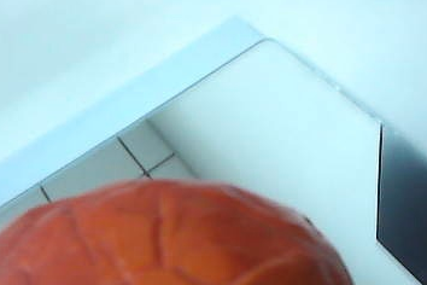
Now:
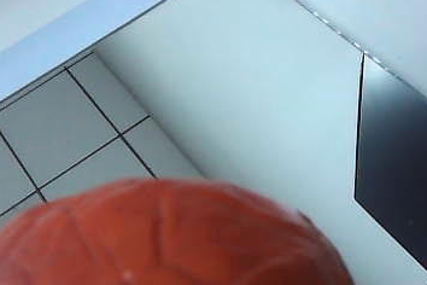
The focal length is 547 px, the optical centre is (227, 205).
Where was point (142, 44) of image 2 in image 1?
[189, 114]
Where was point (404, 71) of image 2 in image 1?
[417, 139]
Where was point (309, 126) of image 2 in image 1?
[335, 186]
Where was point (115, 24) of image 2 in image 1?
[164, 97]
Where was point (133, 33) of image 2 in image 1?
[180, 105]
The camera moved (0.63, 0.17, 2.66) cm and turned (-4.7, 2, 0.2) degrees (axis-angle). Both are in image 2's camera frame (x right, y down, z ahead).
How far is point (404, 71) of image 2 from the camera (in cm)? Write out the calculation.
Match in image 1: (417, 139)
Lens distortion: small
With the camera's turn undone = (417, 139) rotated by (4.7, -2, -0.2) degrees = (398, 93)
Shift in y = 93 - 71 = 22 px
Pixels from centre = 93 - 205 = -112 px
Depth = (focal length * move down - pixels from centre * move ahead) / shift = (547 * 0.17 - (-112) * 2.66) / 22 = (92.99 - (-297.92)) / 22 = 390.91 / 22 = 17.8 cm
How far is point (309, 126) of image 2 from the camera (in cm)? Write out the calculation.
Match in image 1: (335, 186)
Lens distortion: small
With the camera's turn undone = (335, 186) rotated by (4.7, -2, -0.2) degrees = (316, 141)
Shift in y = 141 - 126 = 15 px
Pixels from centre = 141 - 205 = -64 px
Depth = (focal length * move down - pixels from centre * move ahead) / shift = (547 * 0.17 - (-64) * 2.66) / 15 = (92.99 - (-170.24)) / 15 = 263.23 / 15 = 17.5 cm
